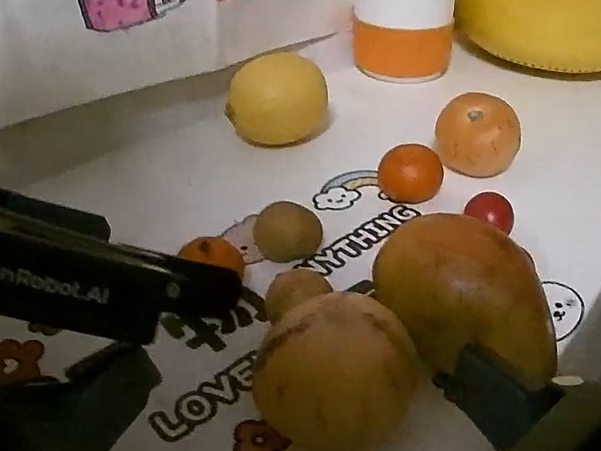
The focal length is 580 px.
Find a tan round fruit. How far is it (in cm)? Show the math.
Pixel: (336, 372)
Opposite edges: (264, 341), (409, 408)
Size in pixels = √((409 - 264)² + (408 - 341)²) = 160 px
Physical size ≈ 4.8 cm
Depth = focal length × physical size / size in pixels = 580 × 4.8 / 160 = 17.4 cm
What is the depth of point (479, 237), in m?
0.185
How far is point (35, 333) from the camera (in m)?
0.221
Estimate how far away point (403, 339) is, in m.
0.170
